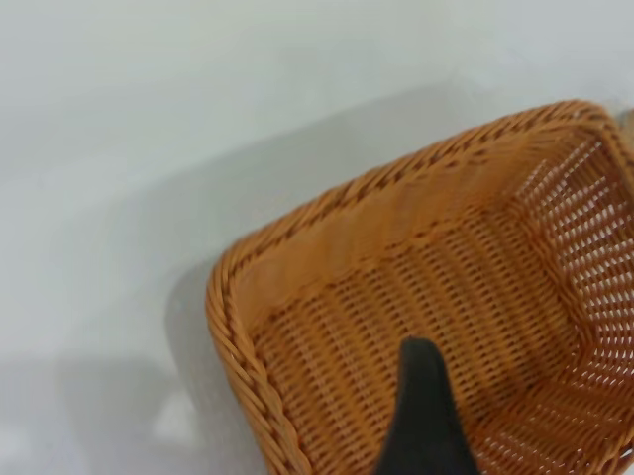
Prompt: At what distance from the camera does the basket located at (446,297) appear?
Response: ~16.3 inches.

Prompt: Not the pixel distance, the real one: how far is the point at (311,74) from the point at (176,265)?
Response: ~6.9 inches.

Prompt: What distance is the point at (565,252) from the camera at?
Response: ~17.1 inches.

